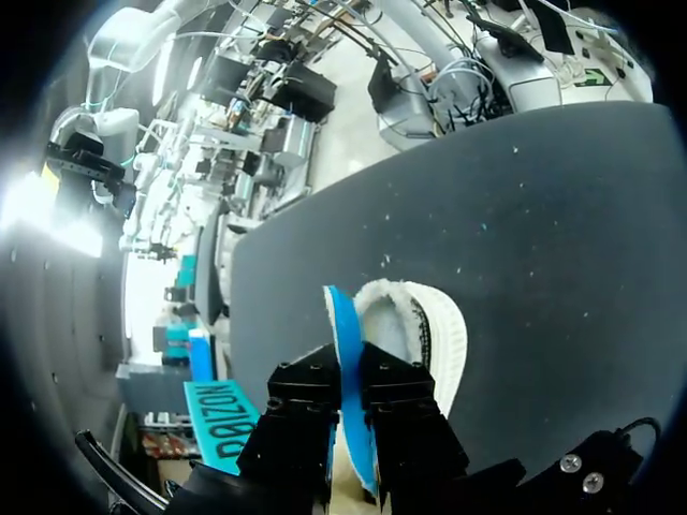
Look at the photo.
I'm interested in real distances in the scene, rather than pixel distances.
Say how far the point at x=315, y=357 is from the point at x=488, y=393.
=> roughly 5 inches
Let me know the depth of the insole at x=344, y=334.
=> roughly 4 inches
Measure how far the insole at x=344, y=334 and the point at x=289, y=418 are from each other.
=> roughly 2 inches
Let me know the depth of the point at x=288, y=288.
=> roughly 13 inches
